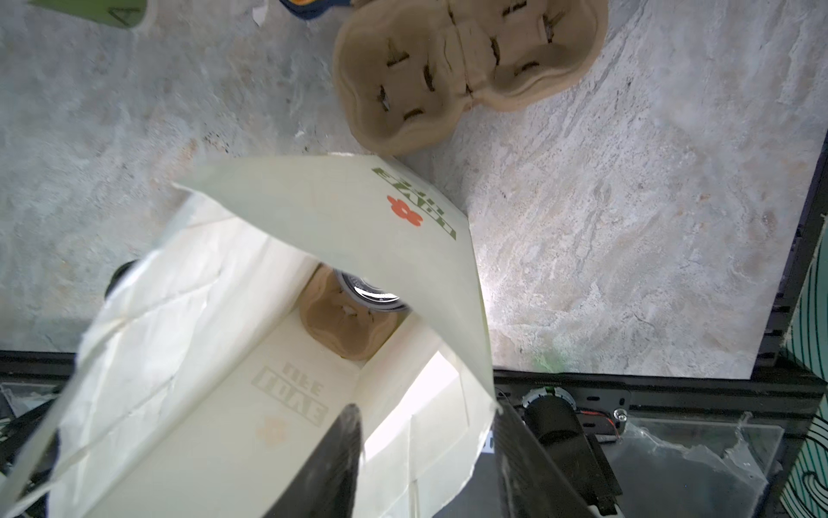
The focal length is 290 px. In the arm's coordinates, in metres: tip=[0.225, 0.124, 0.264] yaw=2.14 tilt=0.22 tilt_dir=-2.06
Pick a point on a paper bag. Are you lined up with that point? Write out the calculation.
Paper bag: pixel (251, 409)
Where the gripper would land: (447, 238)
Error right in the picture ~ -0.151 m
Error up in the picture ~ -0.102 m
Picture right, in the arm's axes = (cos(yaw), sin(yaw)) = (cos(2.14), sin(2.14)) = (-0.539, 0.842)
Picture up, in the arm's axes = (-sin(yaw), cos(yaw)) = (-0.842, -0.539)
Move = error right * picture right + error up * picture up = -0.151 * (-0.539, 0.842) + (-0.102) * (-0.842, -0.539) = (0.167, -0.072) m
Target = tip + move = (0.225, 0.124) + (0.167, -0.072) = (0.392, 0.052) m
Length of the move = sqrt(0.167**2 + (-0.072)**2) = 0.182 m
Lined up (within 0.02 m)? 0.182 >= 0.02, so no
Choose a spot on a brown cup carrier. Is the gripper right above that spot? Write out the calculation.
Brown cup carrier: pixel (427, 58)
Where the gripper would land: (447, 238)
Error right in the picture ~ -0.023 m
Error up in the picture ~ 0.169 m
Picture right, in the arm's axes = (cos(yaw), sin(yaw)) = (cos(2.14), sin(2.14)) = (-0.539, 0.842)
Picture up, in the arm's axes = (-sin(yaw), cos(yaw)) = (-0.842, -0.539)
Move = error right * picture right + error up * picture up = -0.023 * (-0.539, 0.842) + 0.169 * (-0.842, -0.539) = (-0.130, -0.110) m
Target = tip + move = (0.225, 0.124) + (-0.130, -0.110) = (0.095, 0.014) m
Length of the move = sqrt((-0.130)**2 + (-0.110)**2) = 0.170 m
Lined up (within 0.02 m)? 0.170 >= 0.02, so no
